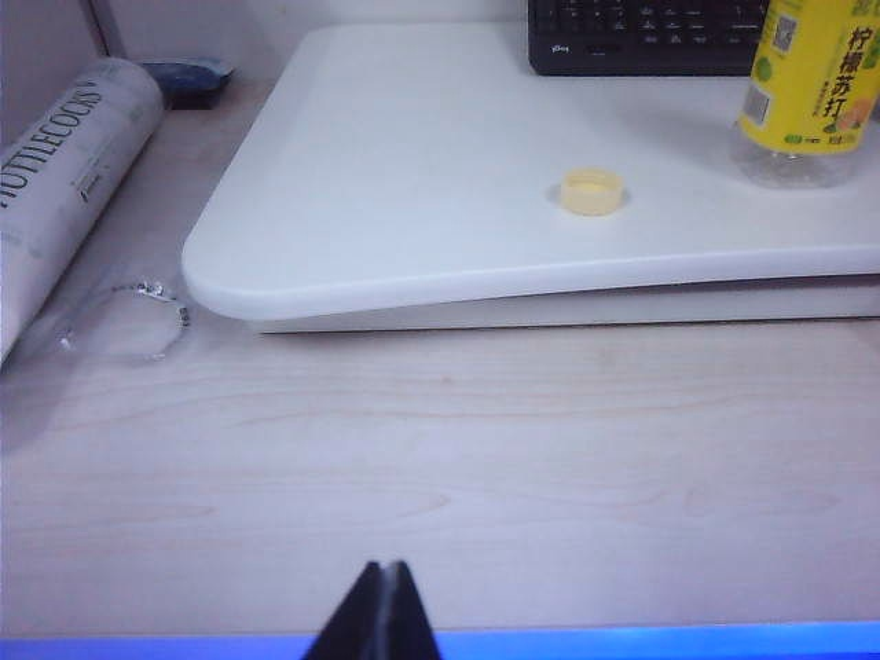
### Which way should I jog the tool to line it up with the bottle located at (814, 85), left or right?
Right

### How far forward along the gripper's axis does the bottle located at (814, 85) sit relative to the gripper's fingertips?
27.6 centimeters

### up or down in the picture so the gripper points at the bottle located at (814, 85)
Up

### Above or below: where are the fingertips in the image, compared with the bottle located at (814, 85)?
Below

